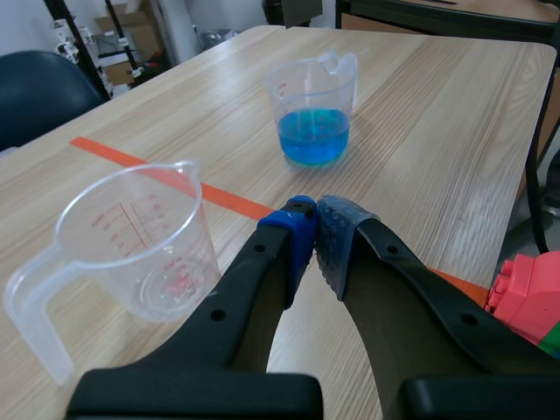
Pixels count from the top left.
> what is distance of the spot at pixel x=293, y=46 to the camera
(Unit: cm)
68.0 cm
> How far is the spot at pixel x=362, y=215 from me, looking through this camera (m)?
0.101 m
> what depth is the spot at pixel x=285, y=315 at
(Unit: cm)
24.5 cm
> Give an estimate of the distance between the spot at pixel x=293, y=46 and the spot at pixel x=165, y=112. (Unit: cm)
31.3 cm
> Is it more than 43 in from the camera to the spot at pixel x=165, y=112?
no
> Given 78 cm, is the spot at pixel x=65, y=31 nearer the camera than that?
no
